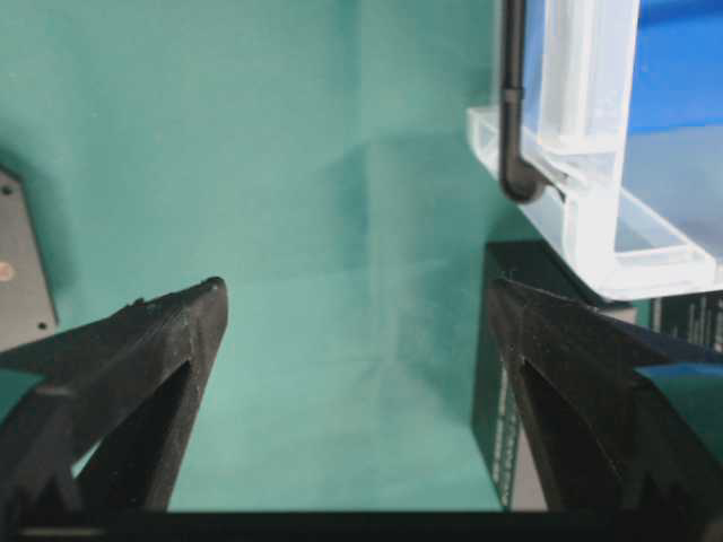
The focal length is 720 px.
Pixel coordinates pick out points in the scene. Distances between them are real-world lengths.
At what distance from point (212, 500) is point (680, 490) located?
1.468 ft

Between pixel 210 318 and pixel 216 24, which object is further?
pixel 216 24

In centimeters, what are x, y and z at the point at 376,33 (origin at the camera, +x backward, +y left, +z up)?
(-37.5, -1.4, 12.1)

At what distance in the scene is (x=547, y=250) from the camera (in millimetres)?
431

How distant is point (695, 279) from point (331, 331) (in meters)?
0.23

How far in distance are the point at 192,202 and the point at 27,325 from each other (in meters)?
0.11

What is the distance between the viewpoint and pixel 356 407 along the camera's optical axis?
474mm

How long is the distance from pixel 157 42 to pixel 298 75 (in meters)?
0.07

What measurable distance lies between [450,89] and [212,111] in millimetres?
129

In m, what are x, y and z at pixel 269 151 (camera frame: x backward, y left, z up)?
(-0.393, 0.044, 0.062)

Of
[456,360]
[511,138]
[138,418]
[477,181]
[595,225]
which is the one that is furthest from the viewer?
[456,360]

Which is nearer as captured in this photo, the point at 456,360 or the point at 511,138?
the point at 511,138

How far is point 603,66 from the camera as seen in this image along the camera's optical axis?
229 millimetres

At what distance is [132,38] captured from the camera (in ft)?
1.18

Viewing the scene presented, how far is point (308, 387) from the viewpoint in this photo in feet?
1.52

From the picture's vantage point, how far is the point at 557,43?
0.765ft

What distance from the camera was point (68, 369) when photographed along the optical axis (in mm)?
104

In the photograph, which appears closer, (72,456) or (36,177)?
(72,456)

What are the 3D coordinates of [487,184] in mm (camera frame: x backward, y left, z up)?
(-422, -81, 48)

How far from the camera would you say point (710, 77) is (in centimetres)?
41.0

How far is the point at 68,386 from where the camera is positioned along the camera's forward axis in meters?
0.10

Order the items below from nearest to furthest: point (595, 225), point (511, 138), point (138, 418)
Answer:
point (138, 418), point (595, 225), point (511, 138)

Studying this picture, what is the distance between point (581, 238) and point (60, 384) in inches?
7.92
